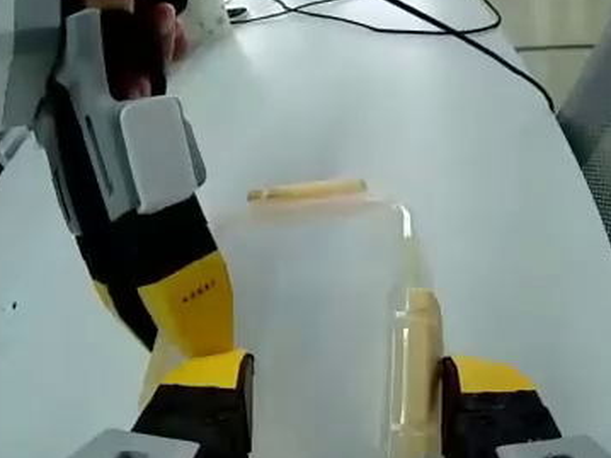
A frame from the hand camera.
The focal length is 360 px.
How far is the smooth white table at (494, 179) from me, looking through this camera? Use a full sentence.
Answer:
The estimated depth of the smooth white table at (494, 179) from the camera is 22.6 centimetres.
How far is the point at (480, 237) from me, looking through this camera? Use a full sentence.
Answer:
The estimated depth of the point at (480, 237) from the camera is 20.5 centimetres.
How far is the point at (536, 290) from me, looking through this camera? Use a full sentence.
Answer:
The estimated depth of the point at (536, 290) from the camera is 17.1 centimetres.
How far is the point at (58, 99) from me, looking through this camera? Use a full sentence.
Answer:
The estimated depth of the point at (58, 99) from the camera is 11.4 centimetres.
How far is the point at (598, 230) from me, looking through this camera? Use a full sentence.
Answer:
The estimated depth of the point at (598, 230) from the camera is 17.2 centimetres.
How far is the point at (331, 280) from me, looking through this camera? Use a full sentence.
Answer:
The estimated depth of the point at (331, 280) from the camera is 22.5 centimetres.
